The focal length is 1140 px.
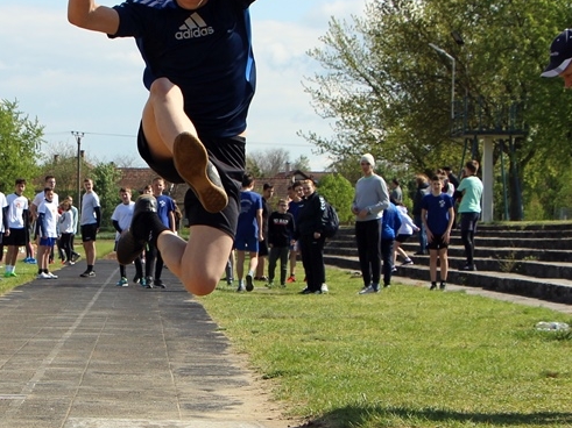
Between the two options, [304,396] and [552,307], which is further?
[552,307]

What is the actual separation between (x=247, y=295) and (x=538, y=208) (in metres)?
55.0

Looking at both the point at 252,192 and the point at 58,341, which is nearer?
the point at 58,341

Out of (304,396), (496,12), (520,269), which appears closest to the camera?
(304,396)

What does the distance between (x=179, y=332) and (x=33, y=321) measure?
2.01 m

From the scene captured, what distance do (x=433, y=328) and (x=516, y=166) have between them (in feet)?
132

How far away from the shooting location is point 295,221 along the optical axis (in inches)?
838

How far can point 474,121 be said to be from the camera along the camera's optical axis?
53474 millimetres

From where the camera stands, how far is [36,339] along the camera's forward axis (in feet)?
37.1

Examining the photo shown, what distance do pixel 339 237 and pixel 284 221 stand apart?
20499 mm

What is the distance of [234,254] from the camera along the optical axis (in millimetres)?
21060

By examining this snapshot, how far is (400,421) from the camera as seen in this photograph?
639 centimetres

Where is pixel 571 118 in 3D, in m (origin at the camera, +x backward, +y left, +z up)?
(-39.64, -9.79, 3.30)

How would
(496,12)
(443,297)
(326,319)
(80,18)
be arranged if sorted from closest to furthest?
(80,18) → (326,319) → (443,297) → (496,12)

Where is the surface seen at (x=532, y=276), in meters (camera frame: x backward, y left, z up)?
(-20.84, -4.46, -1.13)

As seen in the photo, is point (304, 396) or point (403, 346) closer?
point (304, 396)

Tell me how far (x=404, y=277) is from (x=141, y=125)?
19885 millimetres

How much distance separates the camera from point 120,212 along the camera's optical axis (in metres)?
20.8

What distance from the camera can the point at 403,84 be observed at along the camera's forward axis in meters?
55.1

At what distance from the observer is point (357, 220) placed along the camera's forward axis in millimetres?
18589

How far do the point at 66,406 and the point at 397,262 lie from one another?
66.9ft

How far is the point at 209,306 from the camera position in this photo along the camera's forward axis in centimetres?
1611

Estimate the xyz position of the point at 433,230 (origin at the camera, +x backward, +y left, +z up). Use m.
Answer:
(-19.02, -2.45, -0.28)
